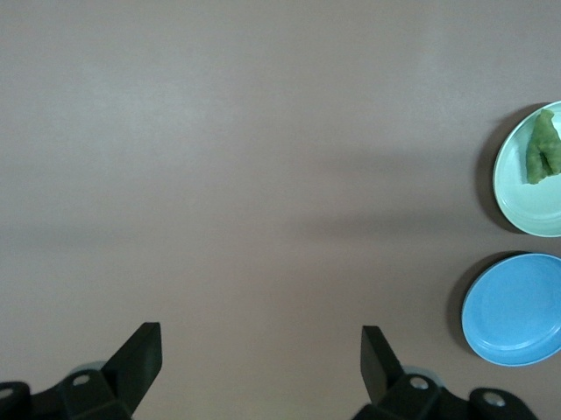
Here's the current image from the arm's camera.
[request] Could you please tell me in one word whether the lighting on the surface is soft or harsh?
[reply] Soft
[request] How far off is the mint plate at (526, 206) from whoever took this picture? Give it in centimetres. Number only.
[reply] 51.3
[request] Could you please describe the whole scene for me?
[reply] The photo looks down on a plain, greyish surface that is mostly empty. Two round dishes sit at the right edge, one of them holding a leafy-looking green item. Two gripper fingers reach in from the bottom of the frame.
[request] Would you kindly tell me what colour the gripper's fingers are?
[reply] The gripper's fingers are black.
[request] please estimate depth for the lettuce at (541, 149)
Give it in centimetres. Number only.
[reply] 47.5
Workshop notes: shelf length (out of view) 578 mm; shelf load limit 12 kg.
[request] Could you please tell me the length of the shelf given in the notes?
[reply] 578 mm
